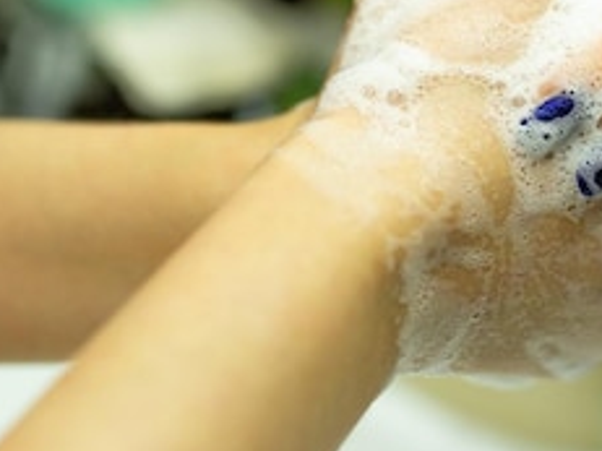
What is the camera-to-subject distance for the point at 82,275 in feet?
1.75

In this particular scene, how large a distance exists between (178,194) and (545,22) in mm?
149

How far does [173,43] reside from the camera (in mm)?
966

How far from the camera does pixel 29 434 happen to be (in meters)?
0.35

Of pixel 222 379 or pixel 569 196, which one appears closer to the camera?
pixel 222 379

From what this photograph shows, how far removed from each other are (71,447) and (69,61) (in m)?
0.66

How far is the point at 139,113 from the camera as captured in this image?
939mm

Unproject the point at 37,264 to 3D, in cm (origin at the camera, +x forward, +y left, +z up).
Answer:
(54, 9, -1)

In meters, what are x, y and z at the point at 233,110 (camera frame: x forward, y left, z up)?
(0.95, 0.04, 0.07)

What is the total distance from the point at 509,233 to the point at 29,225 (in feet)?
0.61

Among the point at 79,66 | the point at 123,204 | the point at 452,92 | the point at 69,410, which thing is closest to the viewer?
the point at 69,410

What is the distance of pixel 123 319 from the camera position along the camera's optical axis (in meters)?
0.37

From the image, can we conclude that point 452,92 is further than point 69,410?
Yes

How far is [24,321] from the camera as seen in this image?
547 millimetres

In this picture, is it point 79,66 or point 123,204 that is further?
point 79,66

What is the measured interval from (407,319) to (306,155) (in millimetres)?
55

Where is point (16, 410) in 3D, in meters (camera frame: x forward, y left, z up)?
(0.94, 0.17, -0.11)

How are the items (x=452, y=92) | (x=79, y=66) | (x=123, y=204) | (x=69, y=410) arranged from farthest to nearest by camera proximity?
(x=79, y=66) > (x=123, y=204) > (x=452, y=92) > (x=69, y=410)

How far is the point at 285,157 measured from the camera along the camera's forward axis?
1.35 ft

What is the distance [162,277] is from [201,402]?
0.04m

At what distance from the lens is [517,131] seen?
42cm

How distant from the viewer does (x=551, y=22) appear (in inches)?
16.8

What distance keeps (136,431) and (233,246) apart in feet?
0.19
